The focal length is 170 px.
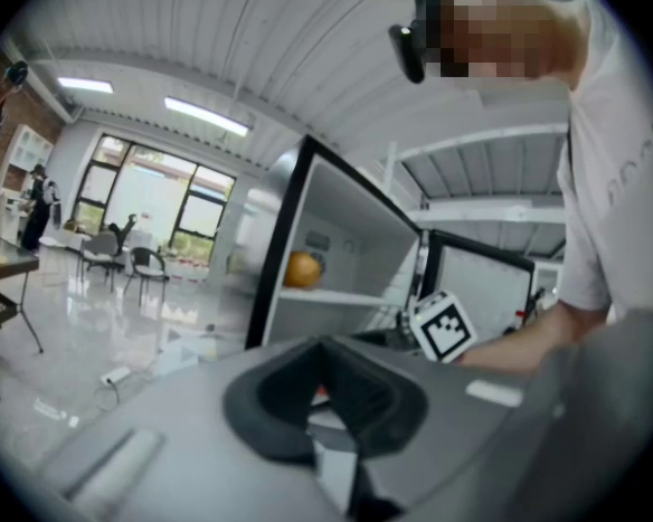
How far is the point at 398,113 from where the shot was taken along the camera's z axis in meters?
1.400

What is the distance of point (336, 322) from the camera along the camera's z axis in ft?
1.855

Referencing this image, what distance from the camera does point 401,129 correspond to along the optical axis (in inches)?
61.86

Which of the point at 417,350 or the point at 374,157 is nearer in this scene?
the point at 417,350

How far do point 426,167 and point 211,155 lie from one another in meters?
3.754

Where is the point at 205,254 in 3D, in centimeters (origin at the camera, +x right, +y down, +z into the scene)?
(-248.4, -11.9, 298.4)

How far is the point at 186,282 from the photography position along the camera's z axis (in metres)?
2.498

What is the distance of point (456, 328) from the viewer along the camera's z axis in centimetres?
16.2

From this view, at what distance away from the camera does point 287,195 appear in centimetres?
19.7

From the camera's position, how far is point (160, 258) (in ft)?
5.738

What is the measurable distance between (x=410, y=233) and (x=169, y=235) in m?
3.891

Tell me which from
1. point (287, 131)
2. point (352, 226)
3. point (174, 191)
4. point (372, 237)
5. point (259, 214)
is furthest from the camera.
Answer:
point (174, 191)

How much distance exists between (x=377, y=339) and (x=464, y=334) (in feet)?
0.421

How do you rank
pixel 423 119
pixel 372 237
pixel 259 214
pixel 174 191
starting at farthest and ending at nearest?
1. pixel 174 191
2. pixel 423 119
3. pixel 372 237
4. pixel 259 214

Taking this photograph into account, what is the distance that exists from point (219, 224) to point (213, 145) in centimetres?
165.6

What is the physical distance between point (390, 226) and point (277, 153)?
10.371 ft

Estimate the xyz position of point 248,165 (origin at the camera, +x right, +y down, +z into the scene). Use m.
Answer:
(-1.683, -2.073, 3.144)

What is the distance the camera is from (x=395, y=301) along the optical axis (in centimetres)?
45.3

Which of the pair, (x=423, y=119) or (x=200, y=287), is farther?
(x=200, y=287)

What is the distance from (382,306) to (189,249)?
3.726 metres

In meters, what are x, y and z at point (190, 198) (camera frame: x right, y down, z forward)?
(-2.716, -1.242, 2.666)

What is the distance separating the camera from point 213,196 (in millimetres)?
2918

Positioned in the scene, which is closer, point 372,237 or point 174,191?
point 372,237
